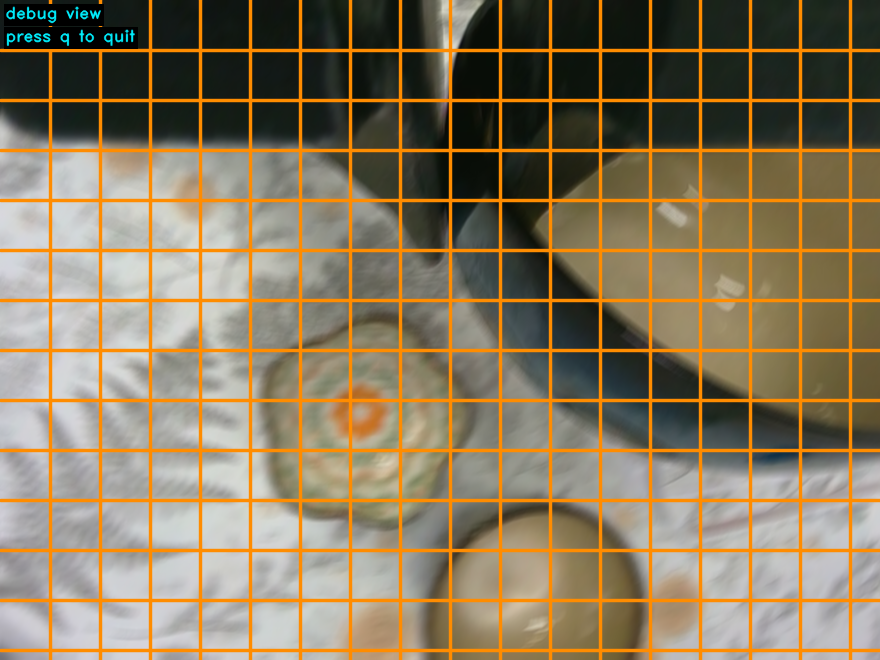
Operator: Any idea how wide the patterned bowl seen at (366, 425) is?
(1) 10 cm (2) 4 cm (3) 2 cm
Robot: 1
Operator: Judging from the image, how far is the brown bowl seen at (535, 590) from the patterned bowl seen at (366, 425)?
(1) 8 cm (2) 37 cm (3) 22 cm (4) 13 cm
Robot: 4
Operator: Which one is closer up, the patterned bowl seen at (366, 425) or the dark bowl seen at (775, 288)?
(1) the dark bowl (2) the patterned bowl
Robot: 1
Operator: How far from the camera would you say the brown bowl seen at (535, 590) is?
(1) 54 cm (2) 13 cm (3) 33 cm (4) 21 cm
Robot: 3
